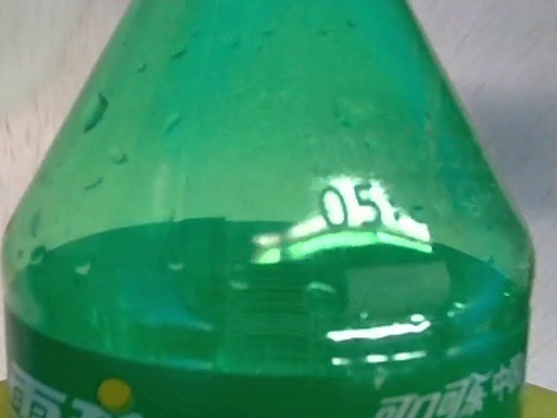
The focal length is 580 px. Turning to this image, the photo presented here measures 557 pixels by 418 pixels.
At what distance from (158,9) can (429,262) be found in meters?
0.04

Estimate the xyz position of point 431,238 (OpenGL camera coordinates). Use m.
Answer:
(0.014, -0.003, -0.056)

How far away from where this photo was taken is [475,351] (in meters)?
0.06

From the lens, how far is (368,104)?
5.9 cm

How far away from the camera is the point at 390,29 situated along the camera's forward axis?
64 mm

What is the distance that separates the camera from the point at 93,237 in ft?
0.18

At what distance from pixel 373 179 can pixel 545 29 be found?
524 mm

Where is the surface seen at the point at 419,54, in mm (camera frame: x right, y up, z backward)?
(16, 17, -65)

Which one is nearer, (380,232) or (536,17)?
(380,232)

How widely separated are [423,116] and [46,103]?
0.32 m

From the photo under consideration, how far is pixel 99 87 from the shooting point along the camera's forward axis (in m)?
0.06

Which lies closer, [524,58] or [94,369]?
[94,369]

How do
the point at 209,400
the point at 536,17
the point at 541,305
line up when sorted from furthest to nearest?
1. the point at 536,17
2. the point at 541,305
3. the point at 209,400

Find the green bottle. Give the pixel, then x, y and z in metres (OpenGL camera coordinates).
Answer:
[271,274], at (-0.001, -0.006, -0.051)

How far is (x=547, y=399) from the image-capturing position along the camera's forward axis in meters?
0.08

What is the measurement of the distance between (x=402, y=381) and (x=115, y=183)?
3.2cm

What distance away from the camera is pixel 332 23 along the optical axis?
0.06 meters

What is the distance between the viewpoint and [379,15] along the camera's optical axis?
0.06 meters
